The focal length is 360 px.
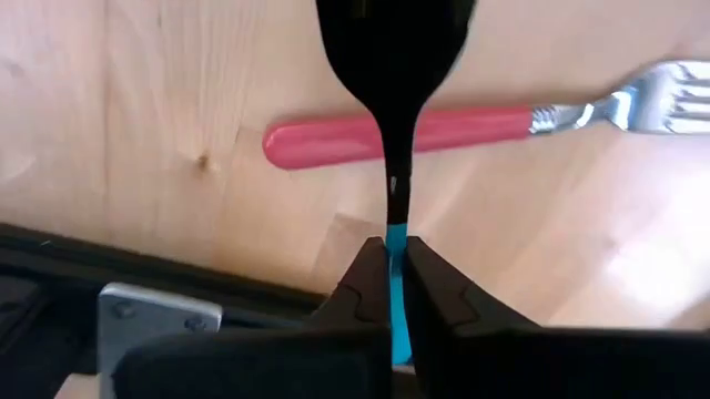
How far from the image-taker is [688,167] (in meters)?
0.158

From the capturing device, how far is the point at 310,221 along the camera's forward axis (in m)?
0.163

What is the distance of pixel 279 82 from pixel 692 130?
16.4 centimetres

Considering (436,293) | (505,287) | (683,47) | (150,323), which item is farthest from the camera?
(505,287)

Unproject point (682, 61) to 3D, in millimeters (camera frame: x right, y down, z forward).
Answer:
(121, -50, 132)

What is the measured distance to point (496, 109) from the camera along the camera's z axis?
0.137m

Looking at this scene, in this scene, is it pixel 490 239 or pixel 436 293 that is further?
pixel 490 239

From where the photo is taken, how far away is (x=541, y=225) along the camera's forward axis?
172 millimetres

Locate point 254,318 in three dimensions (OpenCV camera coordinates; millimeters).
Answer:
(-47, 58, 171)

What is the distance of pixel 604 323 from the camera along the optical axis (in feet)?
0.704

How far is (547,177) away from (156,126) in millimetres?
162

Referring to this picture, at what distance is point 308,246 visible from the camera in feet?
0.560

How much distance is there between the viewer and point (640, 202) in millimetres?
167

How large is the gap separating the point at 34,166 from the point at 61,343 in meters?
0.074

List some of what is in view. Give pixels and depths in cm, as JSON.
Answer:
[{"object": "bare wooden table", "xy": [166, 90], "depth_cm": 12.9}]

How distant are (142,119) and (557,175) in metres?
0.171

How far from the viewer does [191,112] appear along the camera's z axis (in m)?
0.134

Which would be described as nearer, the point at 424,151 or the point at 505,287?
the point at 424,151
